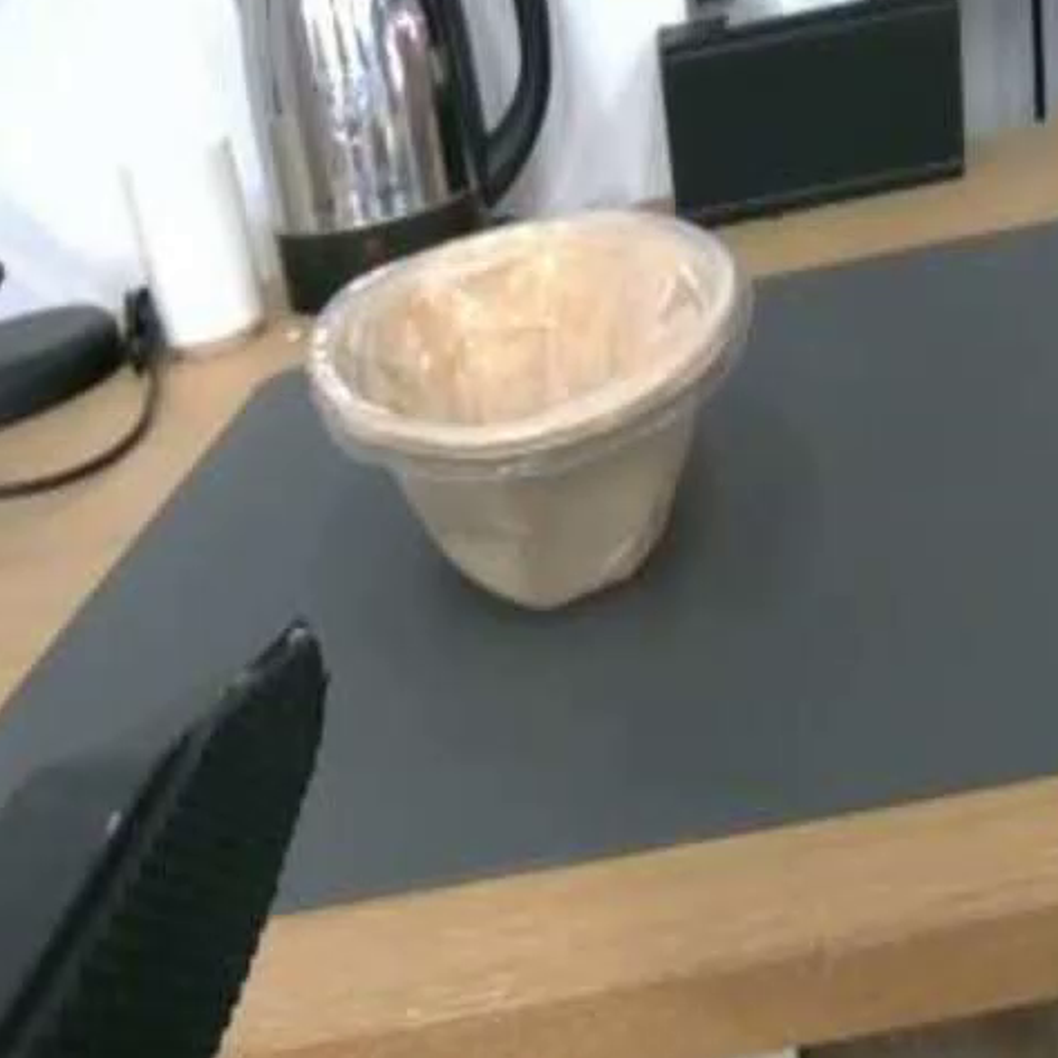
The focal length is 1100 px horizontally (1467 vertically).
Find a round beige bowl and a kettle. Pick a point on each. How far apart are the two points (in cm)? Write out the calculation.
Round beige bowl: pixel (531, 365), depth ≈ 45.1 cm
Kettle: pixel (388, 164), depth ≈ 70.1 cm
Gap across the image ≈ 17.5 cm
Depth gap = 70.1 - 45.1 = 25.0 cm
Distance = √(gap across the image² + depth gap²) = √(17.5² + 25.0²) = 30.5 cm
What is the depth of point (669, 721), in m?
0.299
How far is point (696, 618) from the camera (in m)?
0.340
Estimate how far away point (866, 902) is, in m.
0.232
